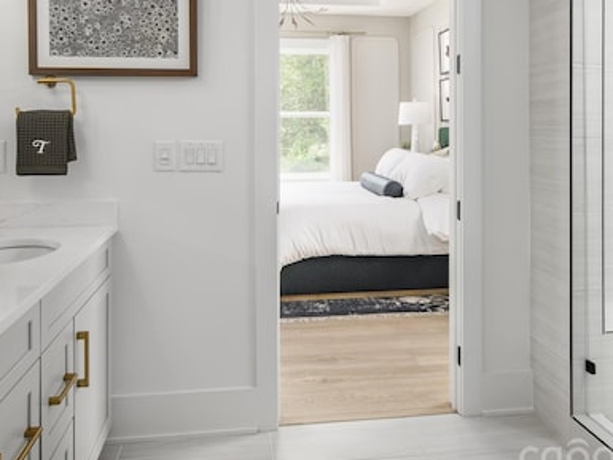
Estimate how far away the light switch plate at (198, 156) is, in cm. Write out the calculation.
Opposite edges: (178, 156), (223, 156)
Actual size ≈ 17.6 cm
Apparent size = 223 - 178 = 45 px
Focal length ≈ 610 px
Distance = focal length × actual size / apparent size = 610 × 17.6 / 45 = 238.6 cm
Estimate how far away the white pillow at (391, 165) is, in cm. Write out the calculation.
Opposite edges: (398, 147), (384, 177)
Actual size ≈ 28.2 cm
Apparent size = √((398 - 384)² + (177 - 147)²) = 33 px
Distance = focal length × actual size / apparent size = 610 × 28.2 / 33 = 521.3 cm
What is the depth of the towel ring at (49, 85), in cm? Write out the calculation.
Opposite edges: (14, 107), (77, 109)
Actual size ≈ 23.9 cm
Apparent size = √((77 - 14)² + (109 - 107)²) = 63 px
Distance = focal length × actual size / apparent size = 610 × 23.9 / 63 = 231.4 cm
